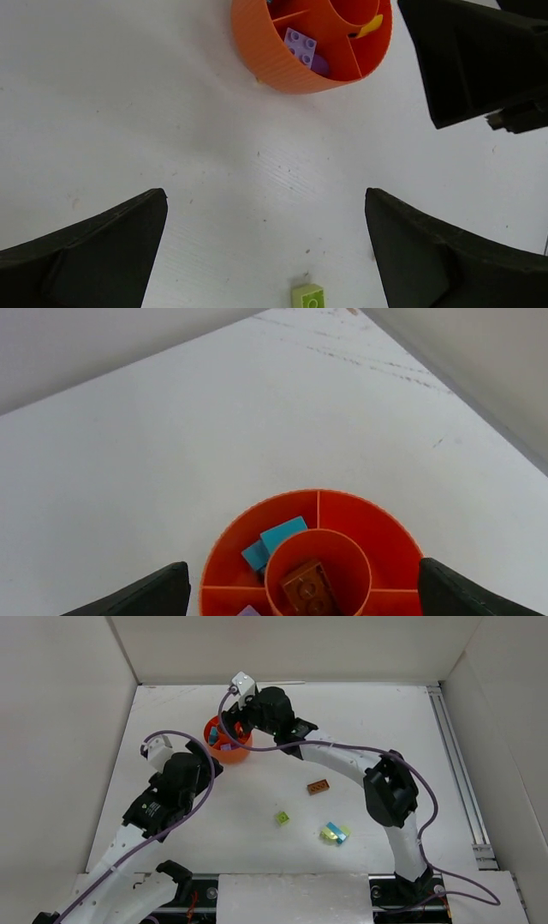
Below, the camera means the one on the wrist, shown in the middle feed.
Prompt: How far is the orange-red dish at <395, 523> laterally from where the fingertips are? Reply in plain English.
Response: 59 mm right, approximately.

Prompt: How far ahead of your fingertips is the orange-red dish at <395, 523>, counting only the way the gripper faces? Reply in plain English.
Response: The orange-red dish at <395, 523> is 90 mm ahead.

